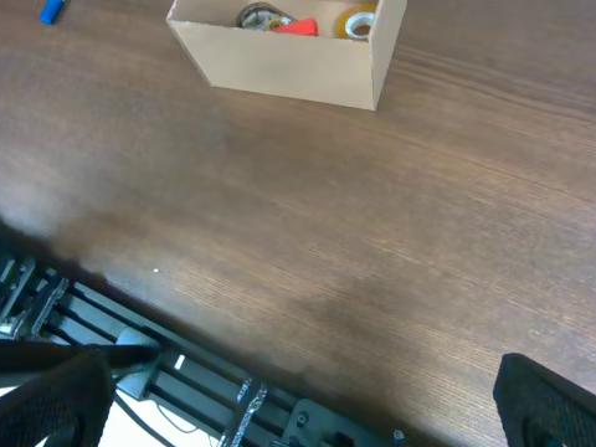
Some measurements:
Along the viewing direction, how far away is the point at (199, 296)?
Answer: ~0.393 m
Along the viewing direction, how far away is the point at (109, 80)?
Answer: ~0.502 m
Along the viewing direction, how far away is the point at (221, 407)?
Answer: ~0.343 m
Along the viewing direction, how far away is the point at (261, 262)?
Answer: ~0.388 m
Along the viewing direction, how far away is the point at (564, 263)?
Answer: ~0.327 m
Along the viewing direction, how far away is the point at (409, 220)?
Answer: ~0.368 m
